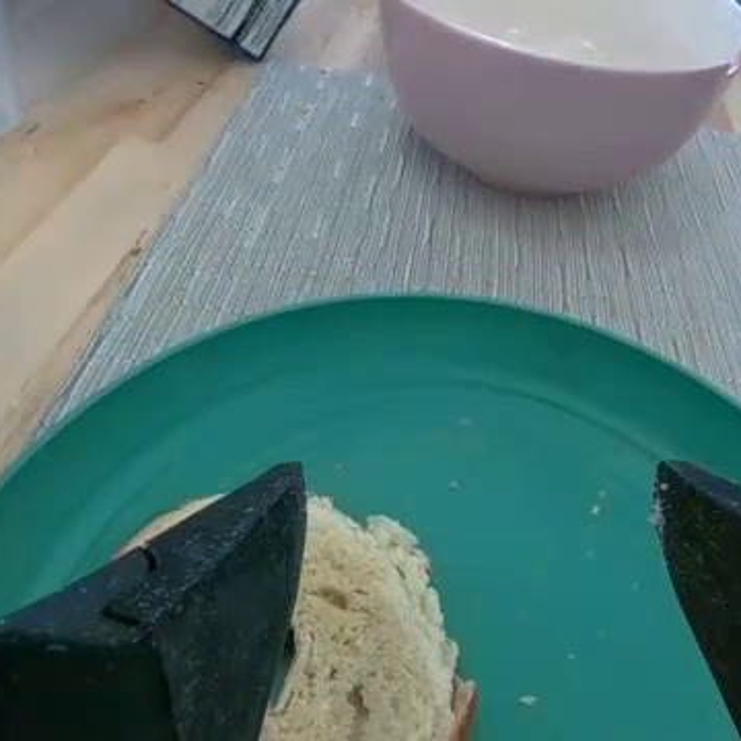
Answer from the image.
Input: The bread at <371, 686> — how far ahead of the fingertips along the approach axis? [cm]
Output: Approx. 2.3 cm.
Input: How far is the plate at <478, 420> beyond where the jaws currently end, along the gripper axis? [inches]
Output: It's 4.7 in.
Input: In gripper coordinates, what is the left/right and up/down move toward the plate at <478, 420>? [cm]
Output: The gripper should go 0.9 cm right and 3.9 cm down.
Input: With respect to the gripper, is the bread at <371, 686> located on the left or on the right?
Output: The answer is left.
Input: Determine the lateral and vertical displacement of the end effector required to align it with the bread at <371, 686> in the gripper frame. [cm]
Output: Move 2.2 cm left and 6.4 cm down.
